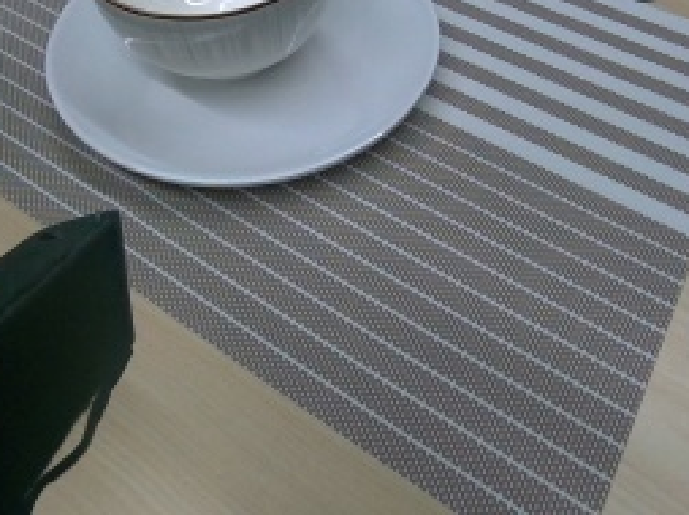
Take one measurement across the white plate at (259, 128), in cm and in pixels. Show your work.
True span ≈ 19.1 cm
Opposite edges: (58, 110), (438, 32)
Span in pixels = √((438 - 58)² + (110 - 32)²) = 388 px
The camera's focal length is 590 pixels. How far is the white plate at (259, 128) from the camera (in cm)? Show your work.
Depth = focal length × true span / span in pixels = 590 × 19.1 / 388 = 29.0 cm
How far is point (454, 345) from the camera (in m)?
0.231
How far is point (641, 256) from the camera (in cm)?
25.4
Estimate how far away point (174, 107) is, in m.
0.293
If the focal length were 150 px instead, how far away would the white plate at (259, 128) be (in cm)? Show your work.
Depth = focal length × true span / span in pixels = 150 × 19.1 / 388 = 7.4 cm
